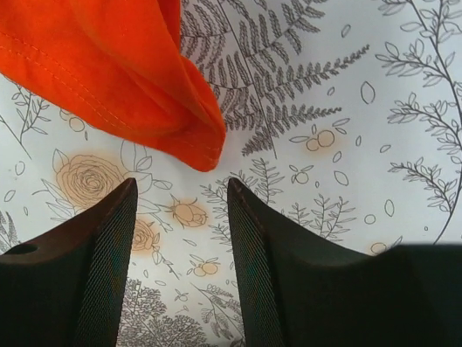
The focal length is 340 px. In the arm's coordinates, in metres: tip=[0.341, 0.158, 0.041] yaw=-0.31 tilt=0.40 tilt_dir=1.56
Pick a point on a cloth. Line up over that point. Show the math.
Cloth: at (88, 49)
Going straight down, the gripper lands at: (187, 158)
Gap right in the image: about -0.044 m
Gap up in the image: about 0.052 m
Image right, in the arm's axes = (cos(yaw), sin(yaw)) = (cos(-0.31), sin(-0.31)) = (0.952, -0.305)
Image up, in the arm's axes = (-sin(yaw), cos(yaw)) = (0.305, 0.952)
Move = gap right * image right + gap up * image up = -0.044 * (0.952, -0.305) + 0.052 * (0.305, 0.952) = (-0.026, 0.063) m
Target = tip + move = (0.341, 0.158) + (-0.026, 0.063) = (0.315, 0.221) m
Distance to move = sqrt((-0.026)^2 + 0.063^2) = 0.068 m
Lined up before the move (within 0.02 m)? 0.068 >= 0.02, so no
